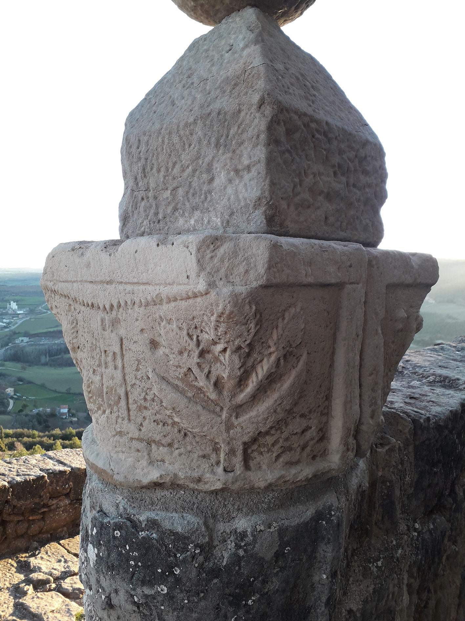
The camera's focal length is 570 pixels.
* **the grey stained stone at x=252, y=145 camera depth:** 736 millimeters.
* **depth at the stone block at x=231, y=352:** 708 millimeters.
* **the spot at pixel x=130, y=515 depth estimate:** 804 millimeters.
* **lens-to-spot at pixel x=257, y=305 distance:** 688 millimeters.
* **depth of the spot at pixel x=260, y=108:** 732 millimeters.
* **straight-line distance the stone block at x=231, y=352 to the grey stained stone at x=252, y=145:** 266 millimeters.
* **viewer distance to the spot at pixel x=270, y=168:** 727 millimeters.
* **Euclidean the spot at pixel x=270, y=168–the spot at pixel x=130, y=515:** 509 millimeters.
